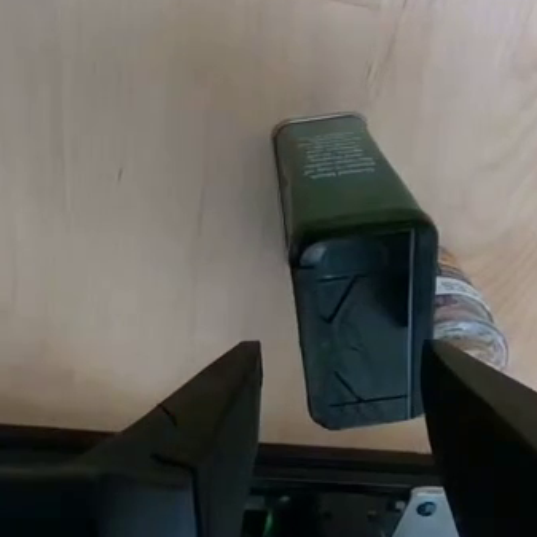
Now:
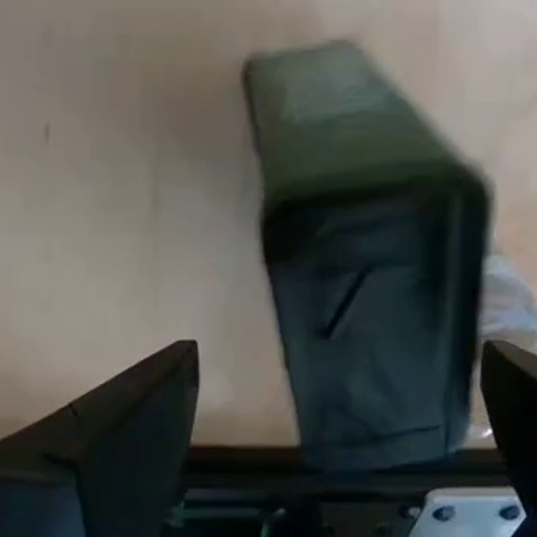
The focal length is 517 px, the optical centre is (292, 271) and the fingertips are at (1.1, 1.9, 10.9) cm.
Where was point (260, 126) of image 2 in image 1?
[284, 177]
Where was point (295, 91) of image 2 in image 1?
[313, 154]
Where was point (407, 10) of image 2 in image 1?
[398, 92]
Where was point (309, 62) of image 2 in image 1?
[324, 132]
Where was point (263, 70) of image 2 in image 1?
[289, 136]
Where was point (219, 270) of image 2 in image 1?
[244, 283]
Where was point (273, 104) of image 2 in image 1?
[295, 162]
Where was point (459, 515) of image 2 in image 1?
[439, 510]
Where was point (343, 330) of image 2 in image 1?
[341, 318]
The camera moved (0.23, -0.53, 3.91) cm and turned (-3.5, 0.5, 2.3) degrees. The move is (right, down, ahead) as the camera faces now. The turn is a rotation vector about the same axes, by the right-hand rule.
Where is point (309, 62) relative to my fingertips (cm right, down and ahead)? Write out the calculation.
In image 1: (324, 132)
Lens distortion: small
Corrected for the turn = (324, 132) rotated by (3.5, -0.5, -2.3) degrees = (314, 96)
Disparity in y = 96 - 62 = 34 px
Pixels from centre = 96 - 271 = -175 px
Depth = (focal length × move down - pixels from centre × move ahead) / disparity = (517 × (-0.53) - (-175) × 3.91) / 34 = (-274.01 - (-684.25)) / 34 = 410.24 / 34 = 12.1 cm
Right of the camera = (x - centre x) × depth / focal length = (309 - 292) × 12.1 / 517 = 0.4 cm
Down from the camera = (y - centre y) × depth / focal length = (62 - 271) × 12.1 / 517 = -4.9 cm
From the fingertips = (right, down, depth) - fingertips = (0.4, -4.9, 12.1) - (1.1, 1.9, 10.9) = (-0.7, -6.8, 1.2) cm
Between the fingers? no
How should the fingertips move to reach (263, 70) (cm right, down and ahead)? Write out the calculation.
In image 1: (289, 136)
Lens distortion: small
Corrected for the turn = (289, 136) rotated by (3.5, -0.5, -2.3) degrees = (278, 102)
Disparity in y = 102 - 70 = 32 px
Pixels from centre = 102 - 271 = -169 px
Depth = (focal length × move down - pixels from centre × move ahead) / disparity = (517 × (-0.53) - (-169) × 3.91) / 32 = (-274.01 - (-660.79)) / 32 = 386.78 / 32 = 12.1 cm
Right of the camera = (x - centre x) × depth / focal length = (263 - 292) × 12.1 / 517 = -0.7 cm
Down from the camera = (y - centre y) × depth / focal length = (70 - 271) × 12.1 / 517 = -4.7 cm
From the fingertips = (right, down, depth) - fingertips = (-0.7, -4.7, 12.1) - (1.1, 1.9, 10.9) = (-1.8, -6.6, 1.2) cm
Between the fingers? no
